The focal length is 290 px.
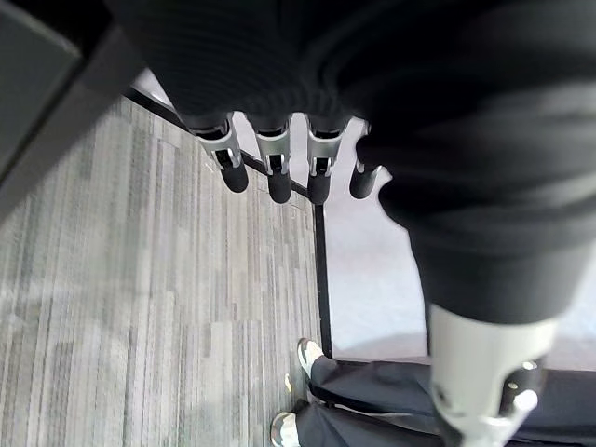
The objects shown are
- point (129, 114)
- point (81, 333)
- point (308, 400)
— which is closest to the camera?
point (81, 333)

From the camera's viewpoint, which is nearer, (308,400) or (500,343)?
(500,343)

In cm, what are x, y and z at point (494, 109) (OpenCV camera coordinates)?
(3.2, -2.2, 5.0)

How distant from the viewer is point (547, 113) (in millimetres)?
49

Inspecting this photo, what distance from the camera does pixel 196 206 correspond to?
828mm

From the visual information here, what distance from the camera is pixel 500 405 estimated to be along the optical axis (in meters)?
0.08

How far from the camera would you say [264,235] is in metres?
1.04

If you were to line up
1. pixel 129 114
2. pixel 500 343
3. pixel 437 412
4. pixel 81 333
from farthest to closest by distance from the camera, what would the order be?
pixel 129 114 → pixel 81 333 → pixel 437 412 → pixel 500 343

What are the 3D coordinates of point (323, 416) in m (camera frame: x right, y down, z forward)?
(0.052, 0.534, 0.883)

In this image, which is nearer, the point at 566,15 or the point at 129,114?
the point at 566,15

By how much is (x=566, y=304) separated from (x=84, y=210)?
0.74m

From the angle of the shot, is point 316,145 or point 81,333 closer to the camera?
point 316,145

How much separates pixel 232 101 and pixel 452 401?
110 millimetres

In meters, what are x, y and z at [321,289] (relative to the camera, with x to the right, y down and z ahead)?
(0.068, 0.218, 1.264)

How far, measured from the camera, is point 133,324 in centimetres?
64.0

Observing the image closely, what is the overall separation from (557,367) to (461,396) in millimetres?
1015

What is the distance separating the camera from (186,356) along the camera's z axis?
2.384 ft

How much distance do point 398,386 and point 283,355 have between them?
0.38 m

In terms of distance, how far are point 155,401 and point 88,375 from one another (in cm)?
15.7

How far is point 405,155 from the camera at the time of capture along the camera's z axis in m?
0.06

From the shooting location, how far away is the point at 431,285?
0.258 ft

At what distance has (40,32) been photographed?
3.45 inches

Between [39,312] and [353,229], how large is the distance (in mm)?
1000
